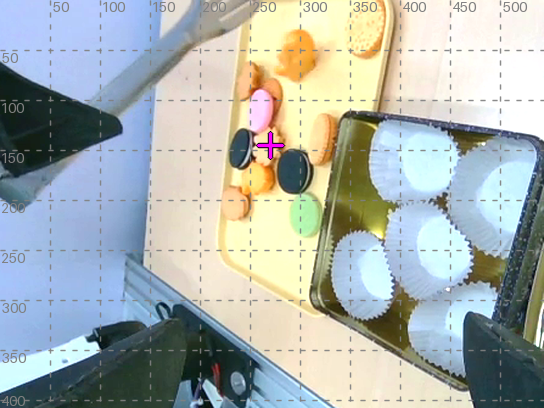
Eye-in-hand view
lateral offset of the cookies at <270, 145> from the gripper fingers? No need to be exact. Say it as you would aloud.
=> seven centimetres left
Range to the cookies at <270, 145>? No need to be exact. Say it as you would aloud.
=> fifty-one centimetres
